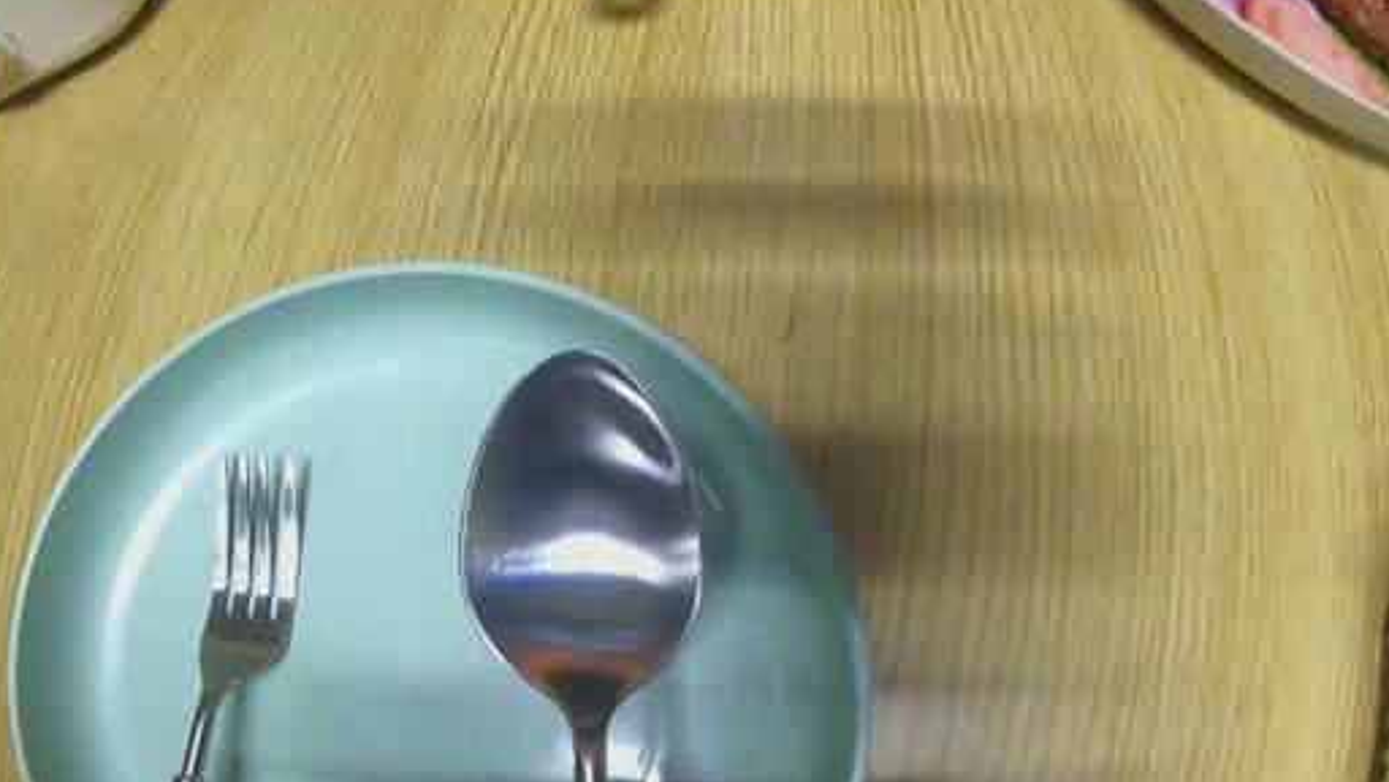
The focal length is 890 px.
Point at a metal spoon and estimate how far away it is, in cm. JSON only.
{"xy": [579, 498], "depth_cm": 15.3}
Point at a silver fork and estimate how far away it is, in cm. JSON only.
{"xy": [264, 476], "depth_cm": 22.6}
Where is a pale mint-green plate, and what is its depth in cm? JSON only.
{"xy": [386, 748], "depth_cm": 20.9}
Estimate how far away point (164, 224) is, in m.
0.270
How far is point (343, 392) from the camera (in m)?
0.227
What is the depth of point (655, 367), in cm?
19.7
